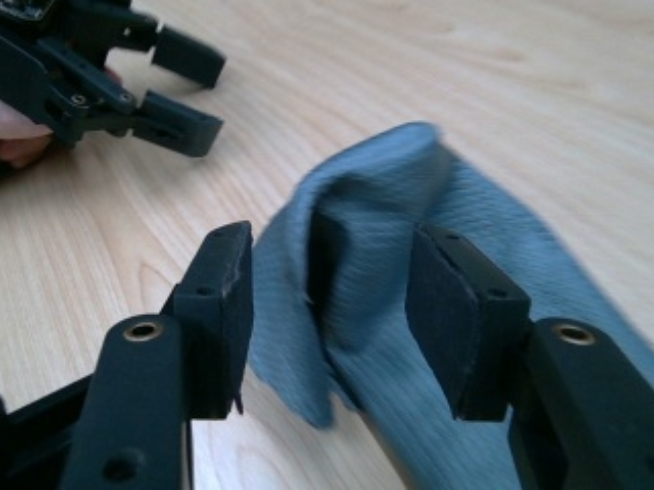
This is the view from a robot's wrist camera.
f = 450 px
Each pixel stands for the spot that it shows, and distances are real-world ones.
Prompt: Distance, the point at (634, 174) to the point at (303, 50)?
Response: About 19.6 cm.

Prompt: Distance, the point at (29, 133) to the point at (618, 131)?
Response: About 28.0 cm.

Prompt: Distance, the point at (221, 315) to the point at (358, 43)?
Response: About 25.2 cm.

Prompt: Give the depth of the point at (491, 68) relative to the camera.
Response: About 24.7 cm.

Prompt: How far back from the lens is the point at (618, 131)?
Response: About 20.7 cm.

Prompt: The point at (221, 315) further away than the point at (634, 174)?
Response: No.

